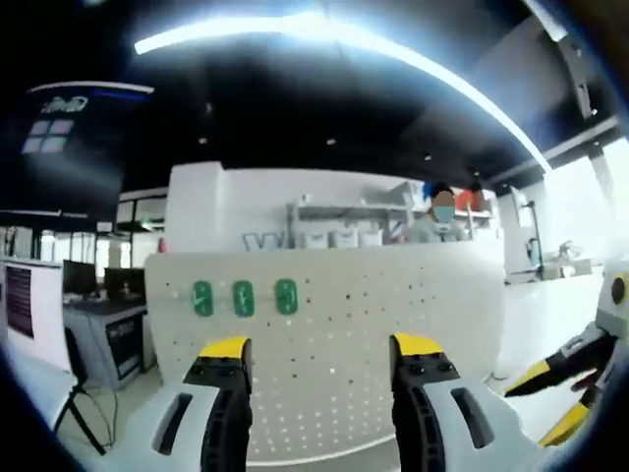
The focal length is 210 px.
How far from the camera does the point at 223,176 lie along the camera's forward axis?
2598 millimetres

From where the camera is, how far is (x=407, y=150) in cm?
260.9

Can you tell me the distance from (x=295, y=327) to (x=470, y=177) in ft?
14.621

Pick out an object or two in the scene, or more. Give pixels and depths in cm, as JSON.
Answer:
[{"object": "white perforated mounting plate", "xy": [394, 306], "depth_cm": 27.6}]

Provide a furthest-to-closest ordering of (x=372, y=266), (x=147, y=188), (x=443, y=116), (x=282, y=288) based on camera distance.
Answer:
1. (x=147, y=188)
2. (x=443, y=116)
3. (x=372, y=266)
4. (x=282, y=288)

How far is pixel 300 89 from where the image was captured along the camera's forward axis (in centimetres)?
170.7

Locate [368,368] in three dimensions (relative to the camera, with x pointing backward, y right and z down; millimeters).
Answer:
(-255, 73, 184)

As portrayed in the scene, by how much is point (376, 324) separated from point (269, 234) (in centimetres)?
245.1

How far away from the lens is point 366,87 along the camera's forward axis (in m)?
1.685

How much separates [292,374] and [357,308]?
124 mm

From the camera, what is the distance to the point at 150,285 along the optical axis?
201 millimetres

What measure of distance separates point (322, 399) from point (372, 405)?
0.297 ft

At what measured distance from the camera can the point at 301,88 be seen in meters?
1.696

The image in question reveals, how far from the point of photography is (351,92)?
1767 millimetres

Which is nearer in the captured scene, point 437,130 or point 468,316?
point 468,316

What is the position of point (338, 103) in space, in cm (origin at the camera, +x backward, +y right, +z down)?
(-190.1, 22.8, -147.4)

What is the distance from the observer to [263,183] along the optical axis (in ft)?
8.885

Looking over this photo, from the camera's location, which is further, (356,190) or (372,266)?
(356,190)
